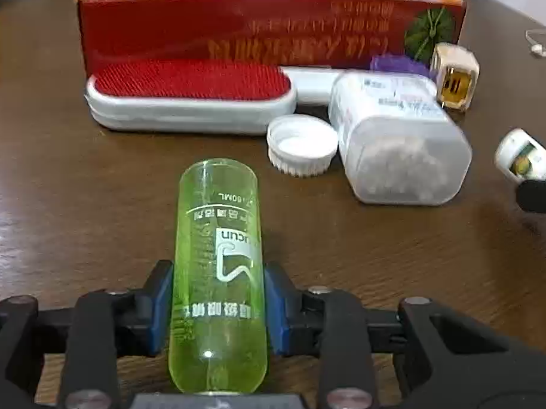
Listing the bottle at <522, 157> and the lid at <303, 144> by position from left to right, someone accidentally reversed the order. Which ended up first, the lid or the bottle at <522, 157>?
The bottle.
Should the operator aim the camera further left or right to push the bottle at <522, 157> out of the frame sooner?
Left.
